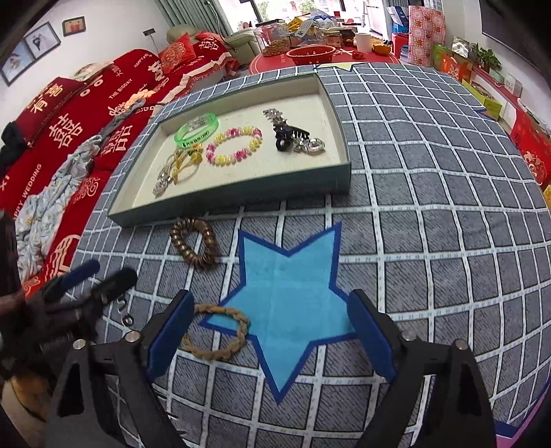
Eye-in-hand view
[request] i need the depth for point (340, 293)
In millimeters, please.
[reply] The camera is separated from point (340, 293) by 137 mm.
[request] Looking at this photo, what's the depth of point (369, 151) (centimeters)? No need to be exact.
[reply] In camera coordinates, point (369, 151) has a depth of 19 cm.
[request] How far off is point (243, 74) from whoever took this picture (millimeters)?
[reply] Point (243, 74) is at a depth of 1857 mm.
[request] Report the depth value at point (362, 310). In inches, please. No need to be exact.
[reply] From the lens, point (362, 310) is about 4 in away.
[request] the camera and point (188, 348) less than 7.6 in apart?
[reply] yes
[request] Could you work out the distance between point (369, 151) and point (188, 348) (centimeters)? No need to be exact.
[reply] A straight line from point (369, 151) to point (188, 348) would be 24 cm long.
